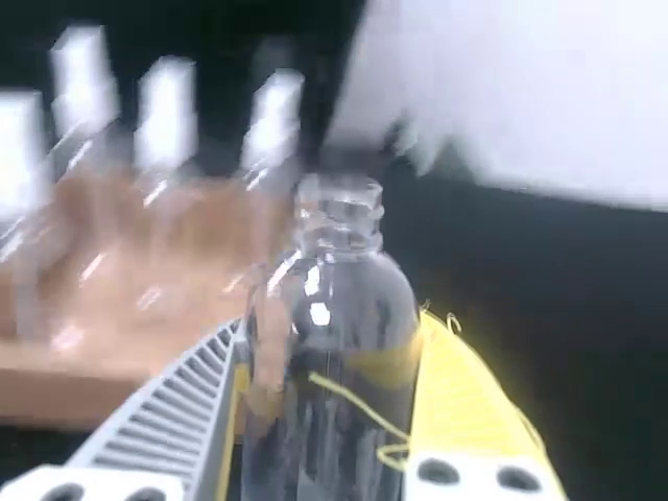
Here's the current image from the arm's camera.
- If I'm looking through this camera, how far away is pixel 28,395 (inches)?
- Roughly 10 inches.
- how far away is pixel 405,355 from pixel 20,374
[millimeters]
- Roughly 238 millimeters.
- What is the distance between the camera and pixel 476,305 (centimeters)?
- Roughly 38 centimeters.
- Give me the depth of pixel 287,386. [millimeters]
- Roughly 105 millimeters.
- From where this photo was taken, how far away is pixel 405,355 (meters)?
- Roughly 0.11 meters.
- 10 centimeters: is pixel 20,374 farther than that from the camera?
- Yes.
